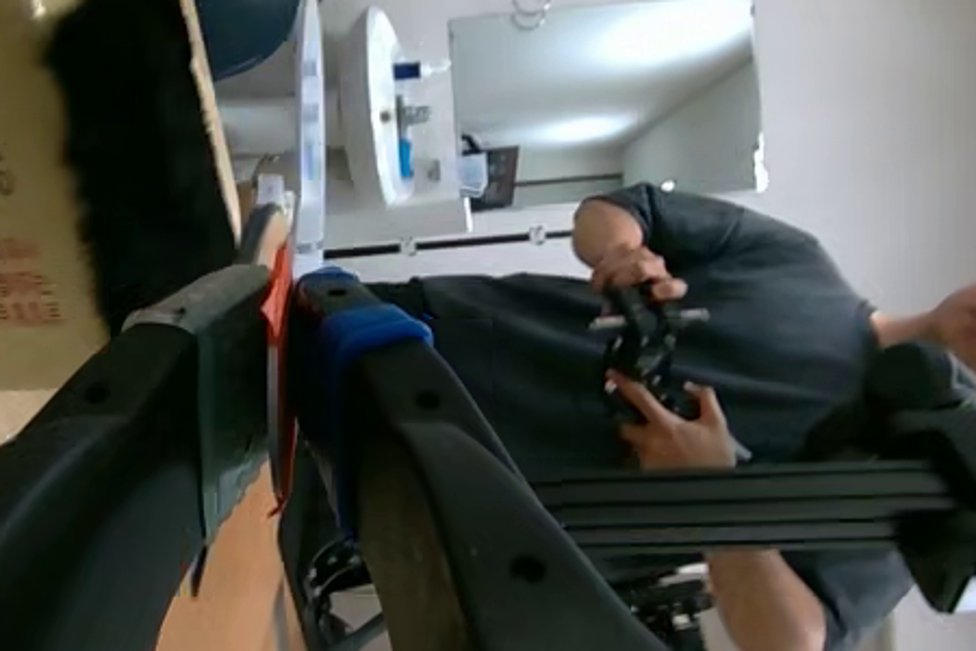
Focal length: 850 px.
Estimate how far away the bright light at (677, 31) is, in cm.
274.9
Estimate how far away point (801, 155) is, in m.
2.698
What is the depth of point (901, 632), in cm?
261.9
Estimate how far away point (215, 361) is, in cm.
9.7
